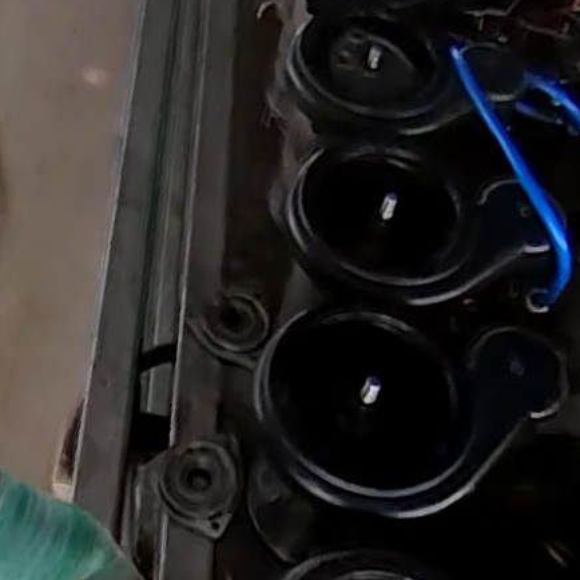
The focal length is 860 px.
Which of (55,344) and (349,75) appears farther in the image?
(55,344)

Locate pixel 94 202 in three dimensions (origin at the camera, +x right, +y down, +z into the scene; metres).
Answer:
(-0.383, -0.171, 1.645)

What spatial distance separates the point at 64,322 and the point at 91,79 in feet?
1.780

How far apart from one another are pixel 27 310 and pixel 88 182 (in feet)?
0.922

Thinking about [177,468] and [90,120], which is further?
[90,120]

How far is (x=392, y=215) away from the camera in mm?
548

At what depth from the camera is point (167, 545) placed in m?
0.588

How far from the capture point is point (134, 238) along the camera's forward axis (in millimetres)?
684

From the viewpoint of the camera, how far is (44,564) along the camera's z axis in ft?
1.518

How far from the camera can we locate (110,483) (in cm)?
60.0

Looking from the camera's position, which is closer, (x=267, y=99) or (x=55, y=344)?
(x=267, y=99)

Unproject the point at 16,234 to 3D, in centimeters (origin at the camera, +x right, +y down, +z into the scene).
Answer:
(-53.7, -10.8, 164.5)

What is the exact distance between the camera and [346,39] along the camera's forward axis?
63.2 cm

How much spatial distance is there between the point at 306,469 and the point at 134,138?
1.332 ft

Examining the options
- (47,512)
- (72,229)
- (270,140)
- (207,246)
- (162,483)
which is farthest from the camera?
(72,229)

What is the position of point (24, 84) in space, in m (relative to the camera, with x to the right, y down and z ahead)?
(-0.564, -0.436, 1.758)

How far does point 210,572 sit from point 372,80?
35.4 centimetres

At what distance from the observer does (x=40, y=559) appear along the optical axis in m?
0.462

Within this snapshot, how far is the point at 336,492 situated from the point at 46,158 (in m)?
1.403

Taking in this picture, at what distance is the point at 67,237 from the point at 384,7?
1119 millimetres

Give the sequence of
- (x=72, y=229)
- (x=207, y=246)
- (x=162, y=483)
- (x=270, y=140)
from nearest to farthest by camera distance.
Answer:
1. (x=162, y=483)
2. (x=207, y=246)
3. (x=270, y=140)
4. (x=72, y=229)

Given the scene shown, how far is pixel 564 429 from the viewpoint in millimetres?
681

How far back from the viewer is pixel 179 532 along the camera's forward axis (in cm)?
59.0
